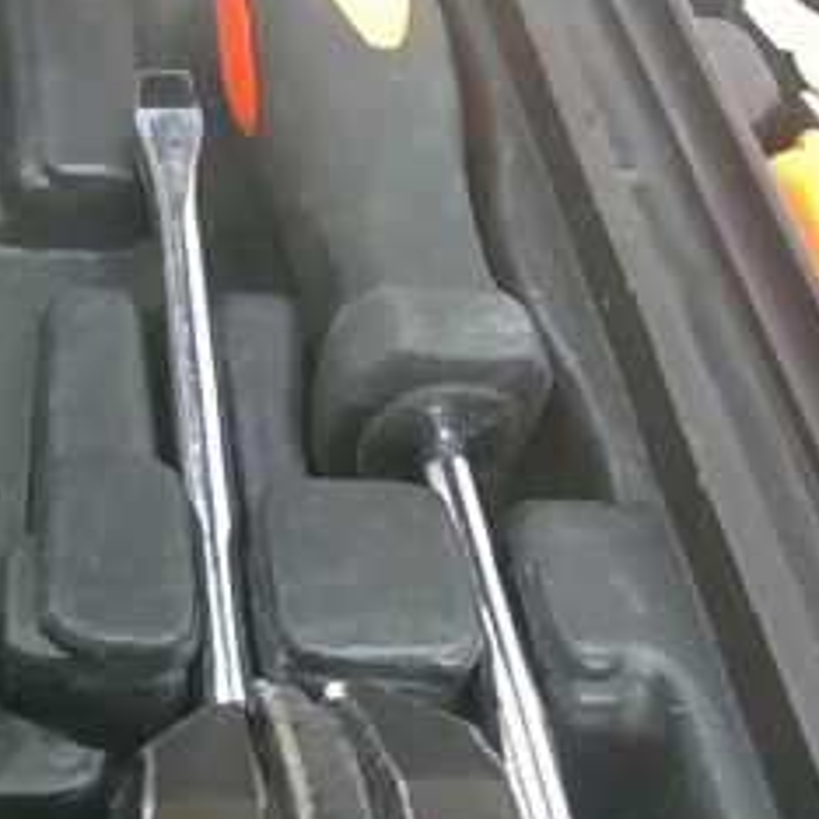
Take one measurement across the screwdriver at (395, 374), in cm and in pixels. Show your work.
True span ≈ 2.2 cm
Edges: (313, 395), (537, 340)
Apparent span = √((537 - 313)² + (395 - 340)²) = 231 px
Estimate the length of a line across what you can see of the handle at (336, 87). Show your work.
True span ≈ 2.5 cm
Edges: (234, 114), (450, 58)
Apparent span = √((450 - 234)² + (114 - 58)²) = 223 px
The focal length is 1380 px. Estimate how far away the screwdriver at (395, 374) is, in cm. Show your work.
Depth = focal length × true span / apparent span = 1380 × 2.2 / 231 = 13.1 cm
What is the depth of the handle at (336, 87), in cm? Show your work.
Depth = focal length × true span / apparent span = 1380 × 2.5 / 223 = 15.5 cm
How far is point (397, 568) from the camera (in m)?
0.120
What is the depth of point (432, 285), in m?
0.135
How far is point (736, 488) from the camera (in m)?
0.124
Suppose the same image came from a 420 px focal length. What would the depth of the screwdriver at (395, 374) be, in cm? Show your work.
Depth = focal length × true span / apparent span = 420 × 2.2 / 231 = 4.0 cm
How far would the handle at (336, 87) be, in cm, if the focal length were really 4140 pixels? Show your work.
Depth = focal length × true span / apparent span = 4140 × 2.5 / 223 = 46.4 cm
